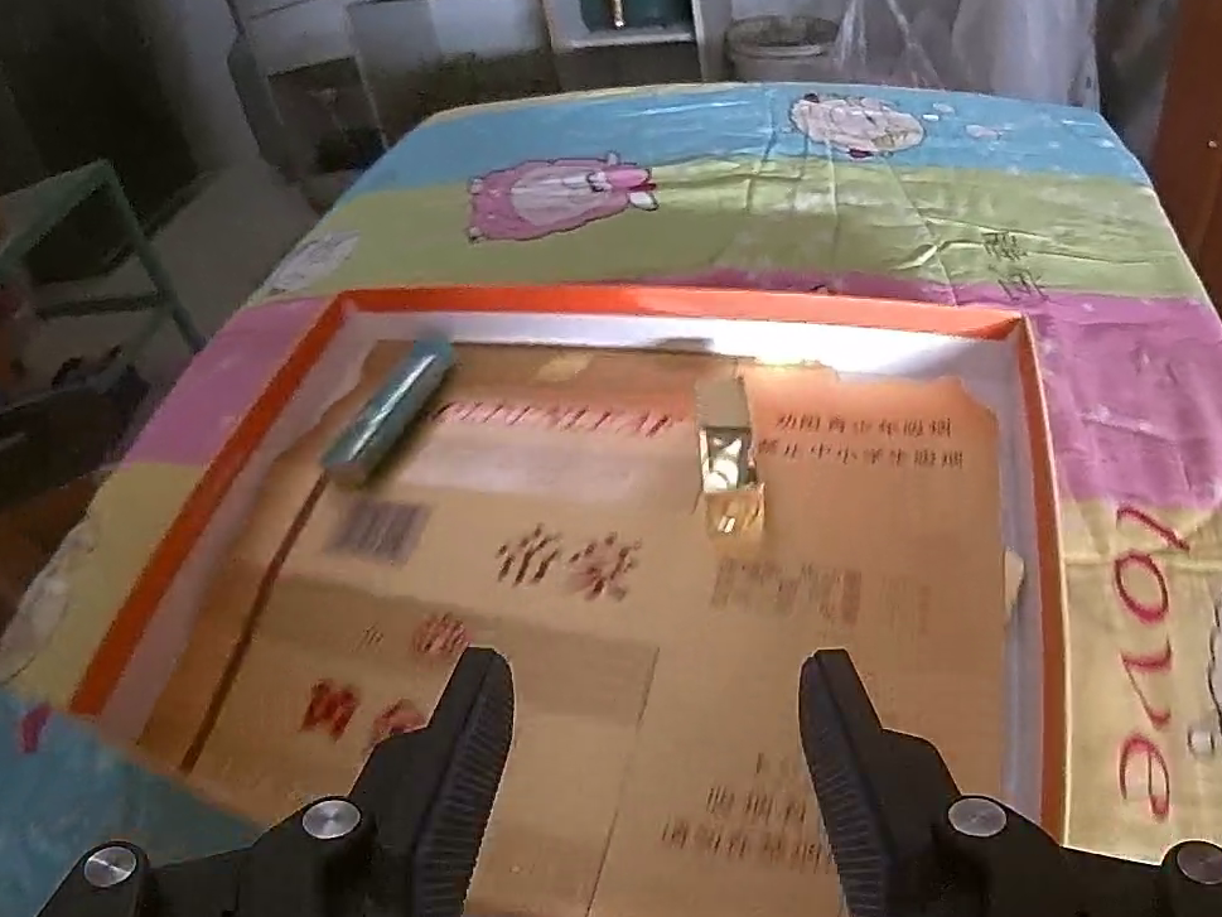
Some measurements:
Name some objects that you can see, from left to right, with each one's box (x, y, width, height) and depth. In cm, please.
1. gold foil box: [696, 375, 68, 166]; 24.7 cm
2. trash bin: [726, 15, 111, 67]; 157.0 cm

